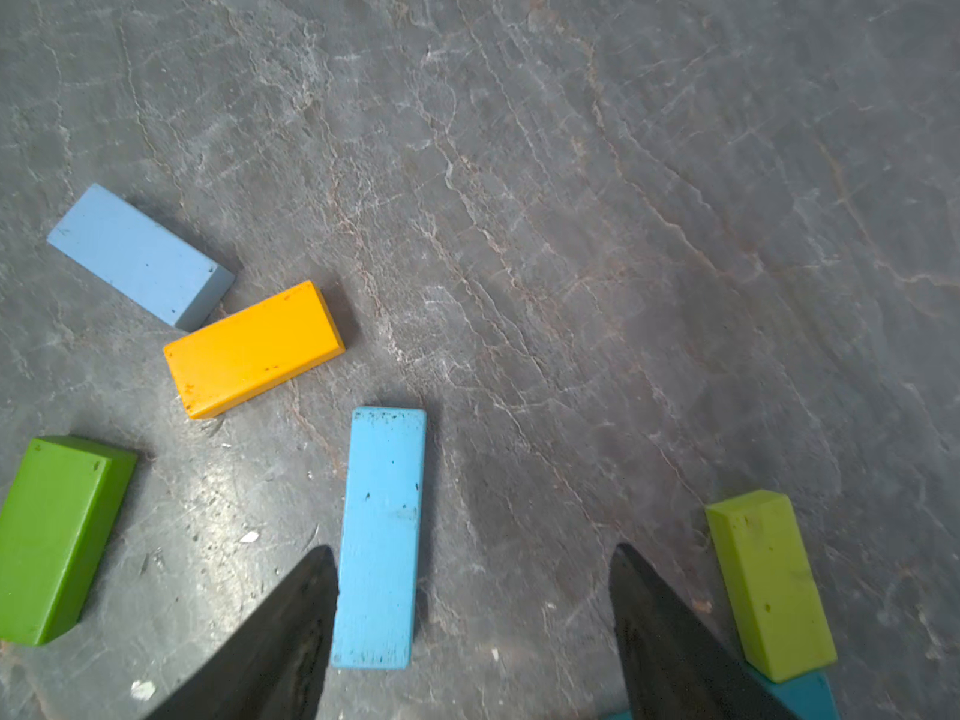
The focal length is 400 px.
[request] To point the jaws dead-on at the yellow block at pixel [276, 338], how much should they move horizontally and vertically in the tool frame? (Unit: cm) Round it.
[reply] 8 cm to the left and 2 cm up
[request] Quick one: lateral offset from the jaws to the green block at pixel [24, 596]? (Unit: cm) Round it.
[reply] 15 cm to the left
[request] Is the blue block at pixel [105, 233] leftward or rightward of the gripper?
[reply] Left
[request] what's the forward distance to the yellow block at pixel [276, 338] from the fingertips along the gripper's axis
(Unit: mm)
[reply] Around 81 mm
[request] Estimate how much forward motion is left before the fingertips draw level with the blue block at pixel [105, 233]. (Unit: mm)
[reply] Around 97 mm
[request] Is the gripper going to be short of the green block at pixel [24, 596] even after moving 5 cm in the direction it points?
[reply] No
